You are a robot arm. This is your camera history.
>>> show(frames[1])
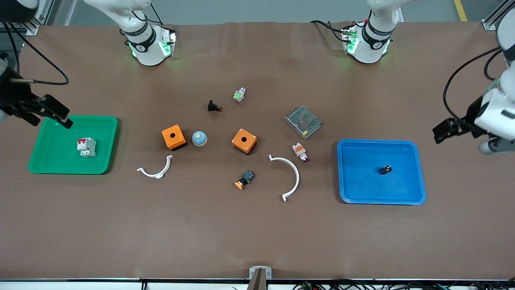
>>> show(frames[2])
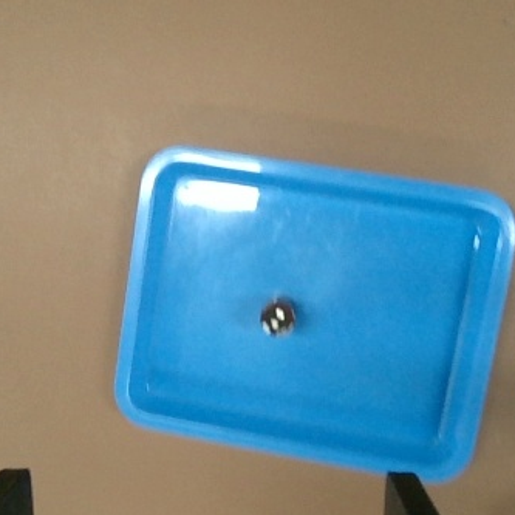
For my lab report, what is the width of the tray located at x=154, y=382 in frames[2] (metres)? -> 0.335
